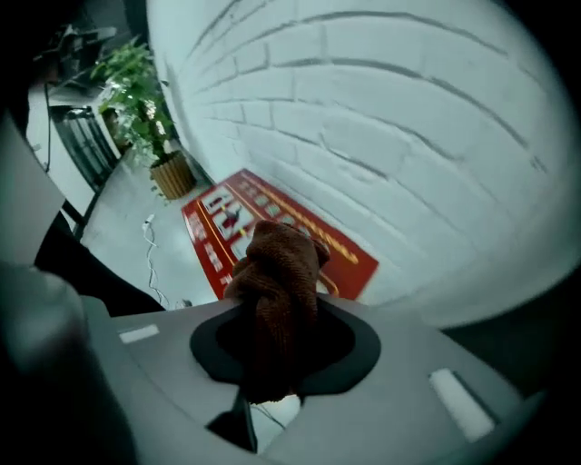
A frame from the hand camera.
- lens-to-pixel column 343, row 160 distance (centimeters): 18.5
- d(pixel column 241, row 222, pixel column 343, row 160) (centimeters): 18.7
- pixel column 329, row 209 vs pixel column 269, row 317 closest: pixel column 269, row 317
